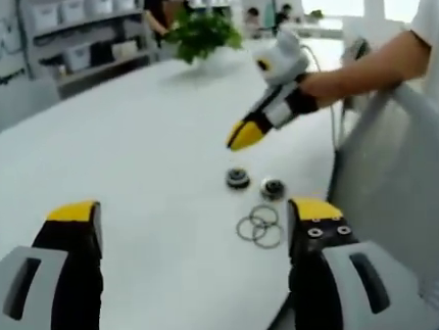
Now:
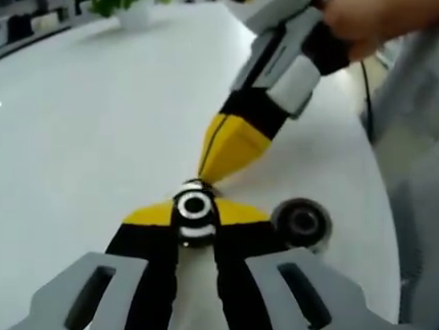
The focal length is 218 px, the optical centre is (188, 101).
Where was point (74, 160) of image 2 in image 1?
[186, 159]
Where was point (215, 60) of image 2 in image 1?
hidden
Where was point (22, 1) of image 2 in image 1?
[102, 29]
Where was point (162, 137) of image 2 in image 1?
[228, 151]
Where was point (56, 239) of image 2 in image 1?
[180, 188]
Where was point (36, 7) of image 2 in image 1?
[115, 35]
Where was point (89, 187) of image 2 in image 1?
[194, 170]
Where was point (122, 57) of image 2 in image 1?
[205, 101]
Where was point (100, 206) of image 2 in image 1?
[200, 176]
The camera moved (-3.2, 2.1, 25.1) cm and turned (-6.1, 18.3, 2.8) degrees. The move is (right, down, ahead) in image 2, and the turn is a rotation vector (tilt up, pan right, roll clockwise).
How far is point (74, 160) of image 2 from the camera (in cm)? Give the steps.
Match in image 1: (186, 159)
Lens distortion: too large to triangulate
Depth by eye: about 18.4 cm
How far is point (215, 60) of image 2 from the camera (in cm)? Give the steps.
Match in image 1: hidden, so can't triangulate
Depth by eye: about 39.8 cm
